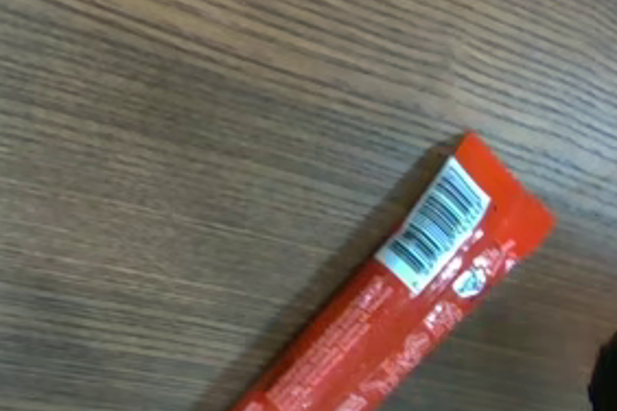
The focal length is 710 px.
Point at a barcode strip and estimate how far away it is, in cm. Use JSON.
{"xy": [443, 221], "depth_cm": 17.7}
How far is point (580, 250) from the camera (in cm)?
20.2
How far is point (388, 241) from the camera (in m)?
0.178
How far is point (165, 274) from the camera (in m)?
0.168
